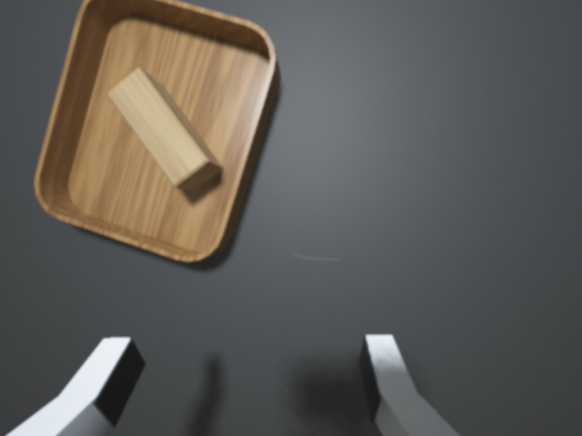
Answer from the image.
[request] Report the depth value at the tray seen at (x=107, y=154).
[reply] Close to 21.0 centimeters.
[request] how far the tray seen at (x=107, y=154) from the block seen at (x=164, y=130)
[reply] ~7.0 centimeters
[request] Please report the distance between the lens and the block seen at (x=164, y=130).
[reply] Roughly 17.4 centimeters.
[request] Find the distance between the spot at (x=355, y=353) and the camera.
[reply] About 19.5 centimeters from the camera.
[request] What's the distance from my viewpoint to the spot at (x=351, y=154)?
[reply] 19.3 centimeters from the camera.
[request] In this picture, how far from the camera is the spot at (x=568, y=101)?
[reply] That's 17.7 centimeters.
